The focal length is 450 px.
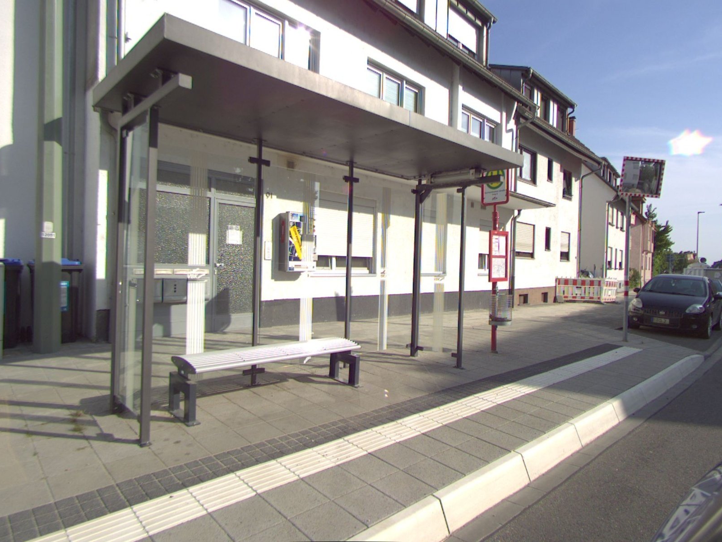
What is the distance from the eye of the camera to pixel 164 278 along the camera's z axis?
6.37 m

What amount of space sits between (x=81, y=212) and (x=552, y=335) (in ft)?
27.2

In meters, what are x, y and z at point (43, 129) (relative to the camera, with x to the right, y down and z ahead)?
(-3.68, -1.57, 5.05)

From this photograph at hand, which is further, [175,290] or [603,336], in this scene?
[603,336]

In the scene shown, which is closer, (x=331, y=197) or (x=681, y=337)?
(x=331, y=197)

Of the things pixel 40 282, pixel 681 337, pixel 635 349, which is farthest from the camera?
pixel 681 337

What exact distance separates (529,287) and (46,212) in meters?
15.9

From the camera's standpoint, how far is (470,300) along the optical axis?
13181 millimetres

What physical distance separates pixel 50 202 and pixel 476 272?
147 ft

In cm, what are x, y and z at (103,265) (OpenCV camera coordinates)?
(-343, -7, 584)

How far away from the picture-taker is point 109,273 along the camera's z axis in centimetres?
592

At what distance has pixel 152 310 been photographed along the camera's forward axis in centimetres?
307

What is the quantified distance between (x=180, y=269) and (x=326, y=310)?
3131 millimetres

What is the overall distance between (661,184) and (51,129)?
10.2 m

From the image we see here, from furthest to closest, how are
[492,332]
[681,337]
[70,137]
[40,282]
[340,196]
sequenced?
[681,337] → [340,196] → [492,332] → [70,137] → [40,282]

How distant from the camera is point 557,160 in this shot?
62.5 ft

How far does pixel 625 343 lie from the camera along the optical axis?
8.29 metres

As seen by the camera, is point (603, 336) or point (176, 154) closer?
point (176, 154)

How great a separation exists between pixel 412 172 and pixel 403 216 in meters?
4.66

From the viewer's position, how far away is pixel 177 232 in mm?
6668

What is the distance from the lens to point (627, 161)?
877cm

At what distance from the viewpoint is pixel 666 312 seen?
10908mm

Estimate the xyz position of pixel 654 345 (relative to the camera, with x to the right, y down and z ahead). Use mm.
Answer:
(5223, 1283, 8186)
